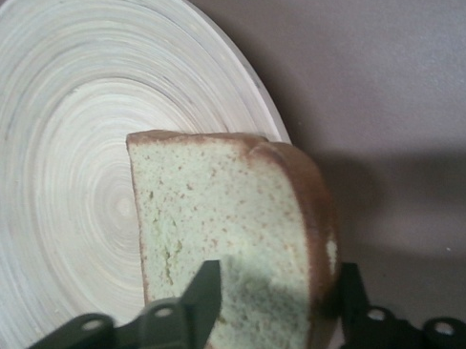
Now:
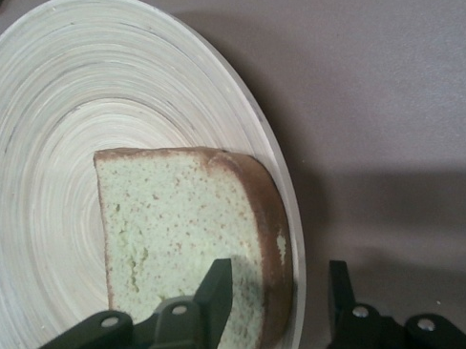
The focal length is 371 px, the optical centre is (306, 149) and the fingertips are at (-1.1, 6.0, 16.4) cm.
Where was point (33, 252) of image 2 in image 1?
[41, 237]
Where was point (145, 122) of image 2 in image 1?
[143, 100]
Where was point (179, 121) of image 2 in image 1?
[176, 96]
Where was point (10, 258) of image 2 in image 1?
[19, 246]
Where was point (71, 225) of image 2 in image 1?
[76, 209]
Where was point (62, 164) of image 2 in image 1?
[63, 149]
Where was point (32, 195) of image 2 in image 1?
[36, 181]
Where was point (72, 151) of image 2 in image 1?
[72, 134]
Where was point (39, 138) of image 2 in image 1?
[38, 124]
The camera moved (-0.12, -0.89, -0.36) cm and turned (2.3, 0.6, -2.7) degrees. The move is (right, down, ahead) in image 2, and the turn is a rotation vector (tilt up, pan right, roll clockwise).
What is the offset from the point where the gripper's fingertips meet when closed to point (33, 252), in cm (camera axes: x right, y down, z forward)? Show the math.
In image 1: (41, 237)
Lens distortion: small
Without the rotation = (41, 237) rotated by (-2.3, -0.6, 2.7) degrees = (28, 241)
Disparity in y = 241 - 252 = -11 px
Pixels from centre = 241 - 149 = 92 px
Depth = (focal length * move down - pixels from centre * move ahead) / disparity = (371 * (-0.89) - 92 * (-0.36)) / (-11) = (-330.19 - (-33.12)) / (-11) = -297.07 / (-11) = 27.0 cm
Right of the camera: about -20.1 cm
Down from the camera: about 7.6 cm
From the fingertips = (right, down, depth) - fingertips = (-20.1, 7.6, 27.0) - (-1.1, 6.0, 16.4) = (-19.0, 1.6, 10.6) cm
Between the fingers? no
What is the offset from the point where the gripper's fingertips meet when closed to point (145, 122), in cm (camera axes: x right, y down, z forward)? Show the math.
In image 1: (143, 100)
Lens distortion: small
Without the rotation = (143, 100) rotated by (-2.3, -0.6, 2.7) degrees = (141, 107)
Disparity in y = 107 - 122 = -15 px
Pixels from centre = 107 - 149 = -42 px
Depth = (focal length * move down - pixels from centre * move ahead) / disparity = (371 * (-0.89) - (-42) * (-0.36)) / (-15) = (-330.19 - 15.12) / (-15) = -345.31 / (-15) = 23.0 cm
Right of the camera = (x - centre x) * depth / focal length = (145 - 306) * 23.0 / 371 = -10.0 cm
Down from the camera = (y - centre y) * depth / focal length = (122 - 149) * 23.0 / 371 = -1.7 cm
From the fingertips = (right, down, depth) - fingertips = (-10.0, -1.7, 23.0) - (-1.1, 6.0, 16.4) = (-8.9, -7.7, 6.6) cm
Between the fingers? no
